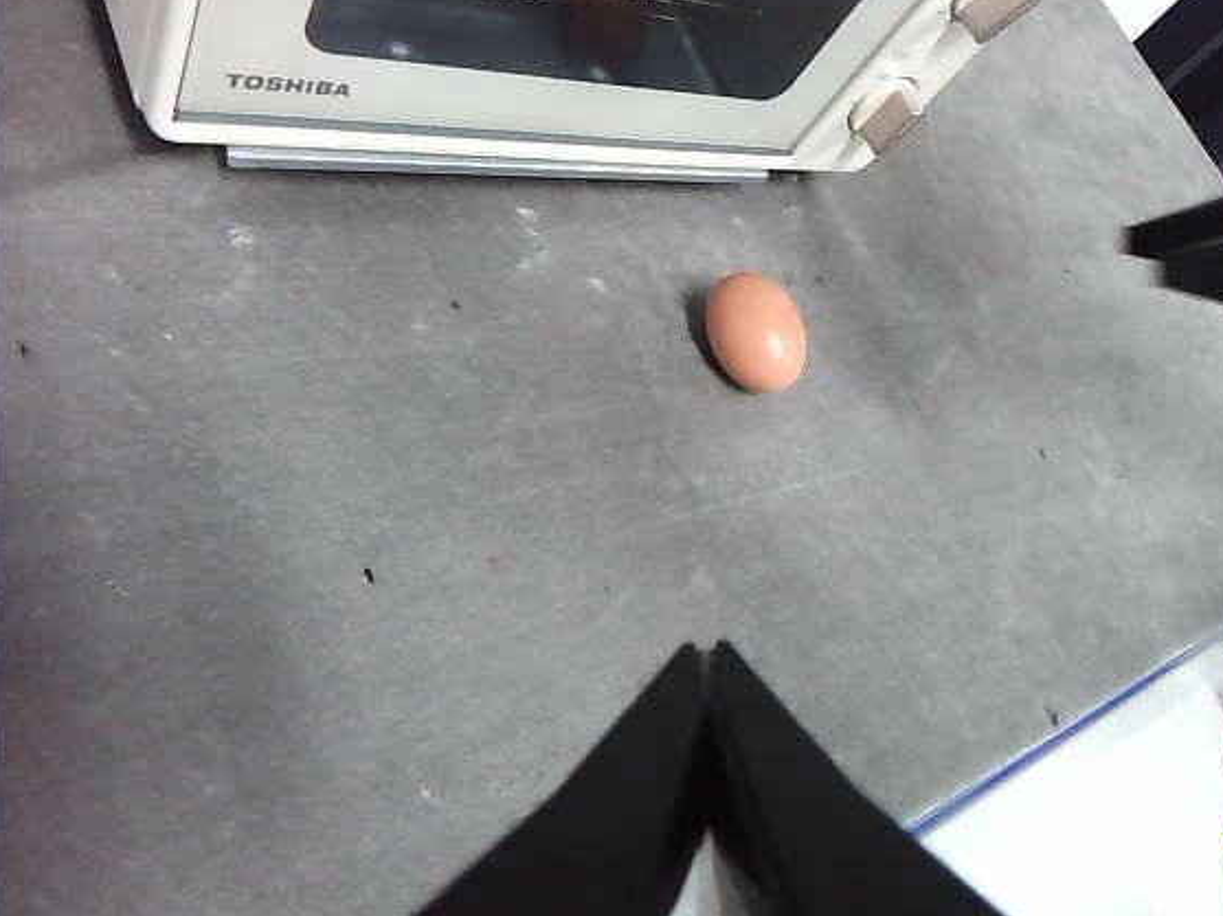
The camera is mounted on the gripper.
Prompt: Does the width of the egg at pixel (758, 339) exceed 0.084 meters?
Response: no

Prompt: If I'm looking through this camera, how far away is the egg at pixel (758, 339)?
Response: The camera is 0.454 meters from the egg at pixel (758, 339).

